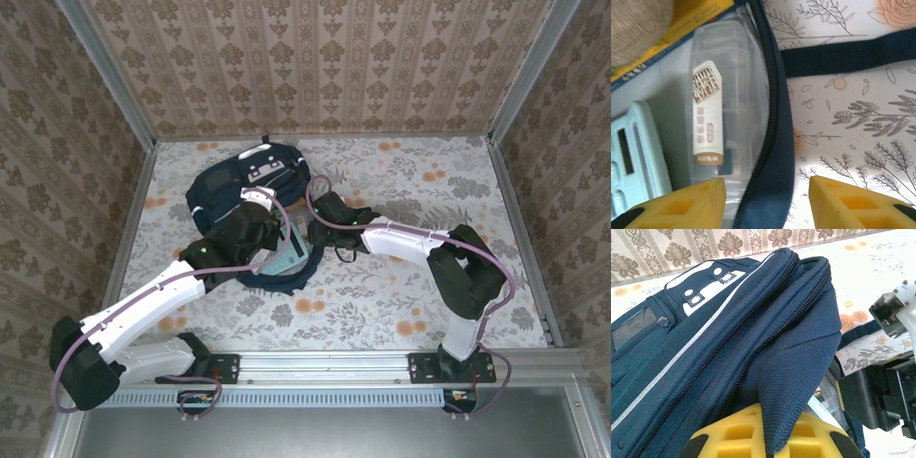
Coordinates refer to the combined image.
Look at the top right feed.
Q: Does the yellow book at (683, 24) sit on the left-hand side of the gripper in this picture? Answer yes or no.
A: Yes
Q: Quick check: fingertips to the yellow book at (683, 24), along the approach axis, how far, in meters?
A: 0.084 meters
